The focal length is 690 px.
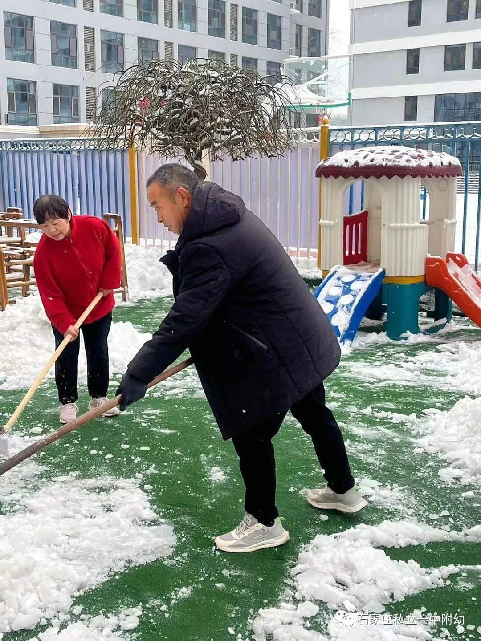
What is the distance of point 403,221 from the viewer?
643 centimetres

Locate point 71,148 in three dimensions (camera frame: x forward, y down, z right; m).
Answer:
(11.84, -2.96, -2.90)

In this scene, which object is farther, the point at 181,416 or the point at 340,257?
the point at 340,257

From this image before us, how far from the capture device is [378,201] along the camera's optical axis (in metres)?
7.43

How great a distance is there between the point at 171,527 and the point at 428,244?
4.77 metres

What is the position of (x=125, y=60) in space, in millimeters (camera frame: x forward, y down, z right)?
(36219, -13664, -6053)

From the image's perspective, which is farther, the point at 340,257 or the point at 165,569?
the point at 340,257

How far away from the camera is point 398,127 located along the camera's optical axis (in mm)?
8297

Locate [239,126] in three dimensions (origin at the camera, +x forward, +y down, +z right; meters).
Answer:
(8.25, -2.32, -0.01)

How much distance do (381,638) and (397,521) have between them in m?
0.86

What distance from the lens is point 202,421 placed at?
4465 millimetres

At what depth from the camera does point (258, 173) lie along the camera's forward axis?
976 cm

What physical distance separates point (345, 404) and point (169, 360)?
8.00ft

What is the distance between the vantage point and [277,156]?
930 centimetres

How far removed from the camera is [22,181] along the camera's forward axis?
1288 cm

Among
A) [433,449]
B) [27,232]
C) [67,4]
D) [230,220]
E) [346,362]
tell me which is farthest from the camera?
[67,4]

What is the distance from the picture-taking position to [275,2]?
43.1 meters

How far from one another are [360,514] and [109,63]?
3592 cm

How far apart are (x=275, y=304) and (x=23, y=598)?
1407mm

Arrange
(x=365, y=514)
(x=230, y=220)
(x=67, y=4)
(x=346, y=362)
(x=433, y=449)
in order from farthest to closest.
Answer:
(x=67, y=4)
(x=346, y=362)
(x=433, y=449)
(x=365, y=514)
(x=230, y=220)

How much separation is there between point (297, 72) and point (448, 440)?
20.6 metres

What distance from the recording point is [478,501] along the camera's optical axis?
10.8ft
